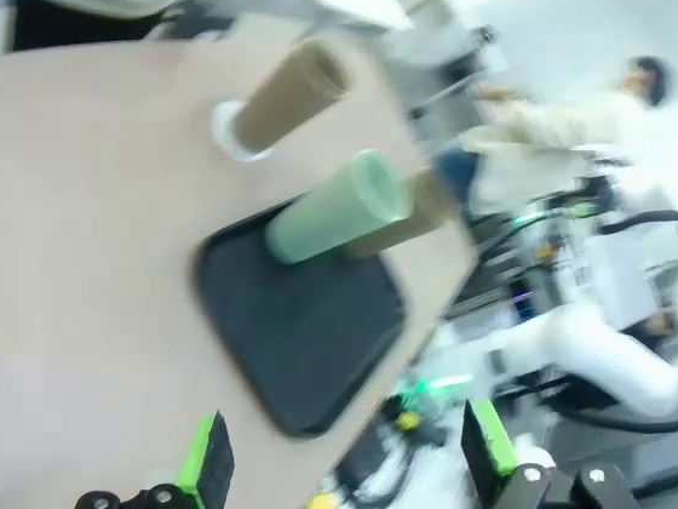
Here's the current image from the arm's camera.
what is distance of point (0,303) to the camera
Answer in centimeters. Use a full sentence.

Judging by eye, point (0,303) is 28.4cm from the camera.

Who is nearer to the camera, the cups near (340,206) or point (455,78)? Use a full sentence.

Out of the cups near (340,206) and point (455,78), closest to the camera is the cups near (340,206).

Of point (65,123) and point (28,356), which sits deeper in the scene? Use a full sentence.

Between point (65,123) and point (28,356), the greater distance from the camera belongs to point (65,123).

Need depth of point (420,445) from the camera. Answer in centimeters. Use a full sentence.

The distance between the lens and point (420,445) is 86.7cm.

How distant is point (28,356) from the cups near (340,206)? Answer in centimeters. Use a full sentence.

Going straight from the cups near (340,206) to point (28,356) covers 33.9cm.

Can you tell how far point (511,291) is from the camera? Answer in centimeters. Use a full sentence.

The picture puts point (511,291) at a depth of 263.2cm.

Depth estimate for point (315,416), please. Answer in centimeters. Use a full sentence.

The depth of point (315,416) is 50.0cm.

